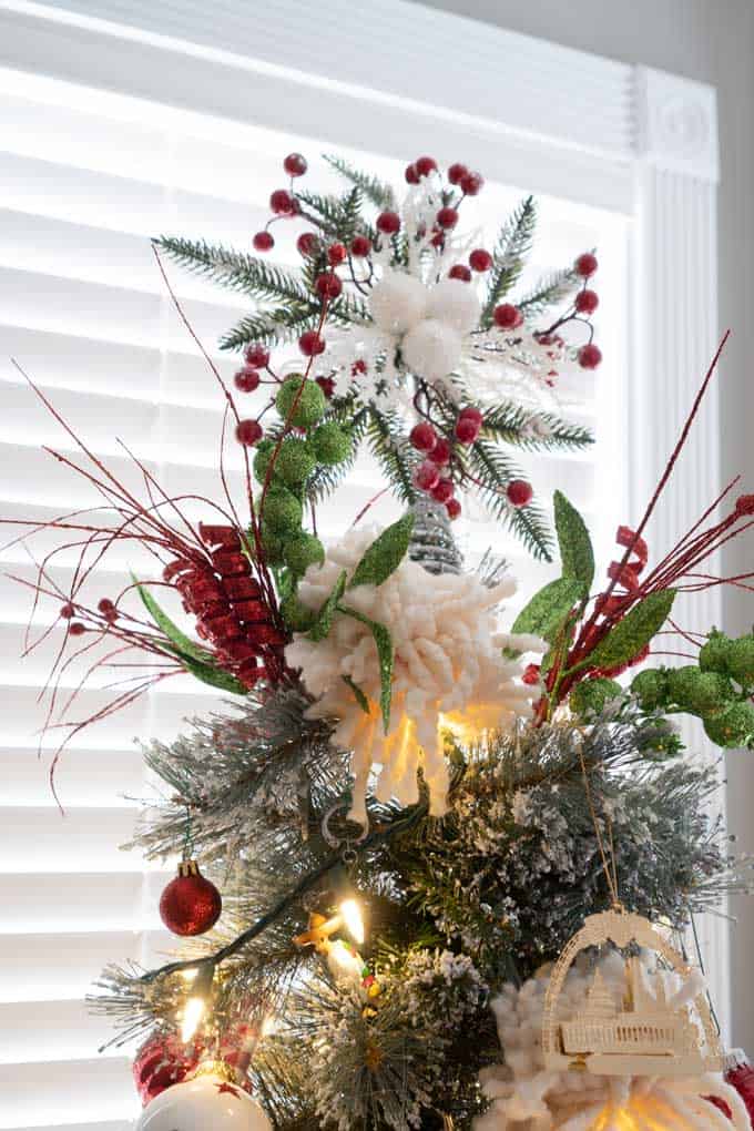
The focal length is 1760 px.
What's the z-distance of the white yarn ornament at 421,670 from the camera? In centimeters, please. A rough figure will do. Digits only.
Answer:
127
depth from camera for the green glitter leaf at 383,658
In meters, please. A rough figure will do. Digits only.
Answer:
1.25
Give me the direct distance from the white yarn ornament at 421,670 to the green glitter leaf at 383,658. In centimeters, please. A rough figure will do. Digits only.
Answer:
3
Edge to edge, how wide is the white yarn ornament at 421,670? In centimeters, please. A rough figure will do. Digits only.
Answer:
17
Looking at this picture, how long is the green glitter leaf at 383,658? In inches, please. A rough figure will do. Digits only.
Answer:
4
